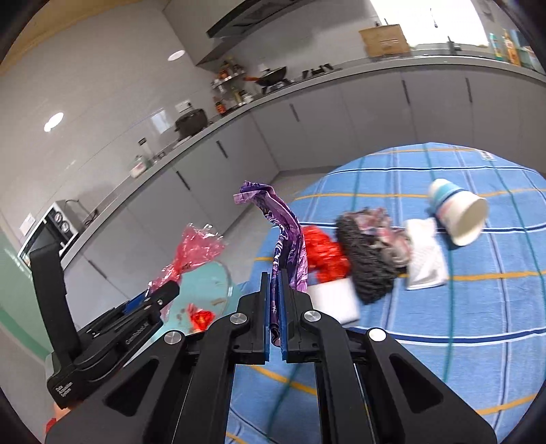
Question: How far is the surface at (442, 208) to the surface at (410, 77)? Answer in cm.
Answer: 115.2 centimetres

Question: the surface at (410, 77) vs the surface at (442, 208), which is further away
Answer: the surface at (410, 77)

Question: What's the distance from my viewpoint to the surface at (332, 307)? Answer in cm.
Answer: 20.3 centimetres

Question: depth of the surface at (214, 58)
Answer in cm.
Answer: 178.2 centimetres

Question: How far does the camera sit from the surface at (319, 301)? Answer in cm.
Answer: 21.3 centimetres

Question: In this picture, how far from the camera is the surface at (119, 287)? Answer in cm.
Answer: 98.1 centimetres

